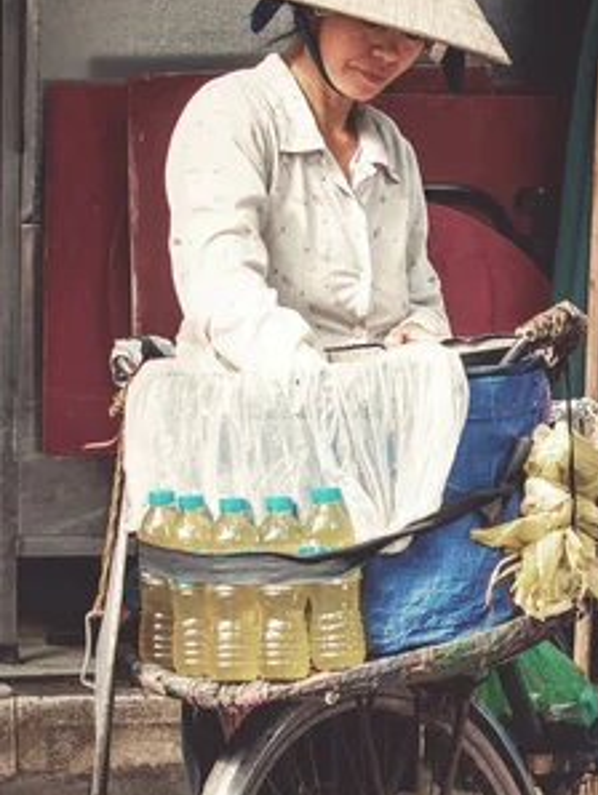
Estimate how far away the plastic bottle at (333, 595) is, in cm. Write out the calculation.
Edges: (324, 487), (340, 671)
Real size ≈ 29.9 cm
Size in pixels = √((340 − 324)² + (671 − 487)²) = 185 px
Focal length ≈ 5270 px
Depth = focal length × real size ÷ size in pixels = 5270 × 29.9 ÷ 185 = 851.7 cm
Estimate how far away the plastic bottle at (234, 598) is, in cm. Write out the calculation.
Edges: (233, 498), (235, 682)
Real size ≈ 29.8 cm
Size in pixels = √((235 − 233)² + (682 − 498)²) = 184 px
Depth = focal length × real size ÷ size in pixels = 5270 × 29.8 ÷ 184 = 853.5 cm
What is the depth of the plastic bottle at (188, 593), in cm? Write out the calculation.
Edges: (194, 494), (189, 677)
Real size ≈ 29.9 cm
Size in pixels = √((194 − 189)² + (677 − 494)²) = 183 px
Depth = focal length × real size ÷ size in pixels = 5270 × 29.9 ÷ 183 = 861.1 cm
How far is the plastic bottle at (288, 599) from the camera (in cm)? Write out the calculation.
Edges: (284, 495), (285, 682)
Real size ≈ 30.2 cm
Size in pixels = √((285 − 284)² + (682 − 495)²) = 187 px
Depth = focal length × real size ÷ size in pixels = 5270 × 30.2 ÷ 187 = 851.1 cm
